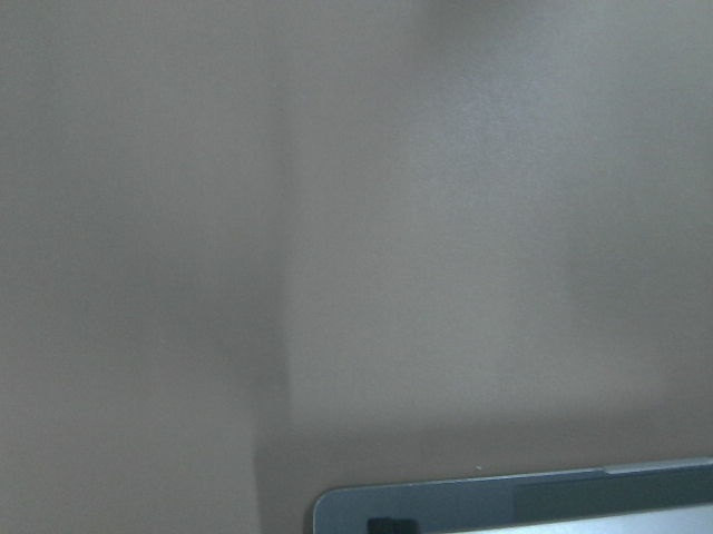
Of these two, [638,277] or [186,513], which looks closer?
[186,513]

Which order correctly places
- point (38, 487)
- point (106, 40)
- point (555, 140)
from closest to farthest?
point (38, 487), point (106, 40), point (555, 140)

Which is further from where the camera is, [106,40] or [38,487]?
[106,40]

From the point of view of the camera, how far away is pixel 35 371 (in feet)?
0.689

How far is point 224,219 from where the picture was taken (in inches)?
8.92

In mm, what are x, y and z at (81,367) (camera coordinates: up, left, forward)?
(-40, 113, 212)

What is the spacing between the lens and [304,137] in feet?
0.772

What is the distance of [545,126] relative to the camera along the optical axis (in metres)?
0.252

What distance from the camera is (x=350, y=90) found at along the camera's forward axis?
0.241 metres

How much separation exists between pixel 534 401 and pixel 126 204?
200mm

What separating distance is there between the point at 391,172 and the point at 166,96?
0.106 m

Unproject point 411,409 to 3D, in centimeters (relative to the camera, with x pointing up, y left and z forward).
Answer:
(-6.1, -2.4, 22.7)

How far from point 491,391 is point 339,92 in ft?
0.502

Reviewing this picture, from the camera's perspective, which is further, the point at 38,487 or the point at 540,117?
the point at 540,117

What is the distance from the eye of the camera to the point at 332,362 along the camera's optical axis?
0.739ft

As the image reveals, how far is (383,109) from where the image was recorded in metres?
0.242

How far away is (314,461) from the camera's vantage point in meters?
0.219

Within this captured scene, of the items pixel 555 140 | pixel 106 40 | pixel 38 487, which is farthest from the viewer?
pixel 555 140

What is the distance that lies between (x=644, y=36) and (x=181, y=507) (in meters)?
0.314

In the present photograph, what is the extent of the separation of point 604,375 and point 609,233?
0.068 metres

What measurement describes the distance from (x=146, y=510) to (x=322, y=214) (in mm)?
143

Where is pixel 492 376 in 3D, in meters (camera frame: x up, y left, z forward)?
(-0.048, -0.061, 0.233)

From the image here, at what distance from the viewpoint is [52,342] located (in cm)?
21.2
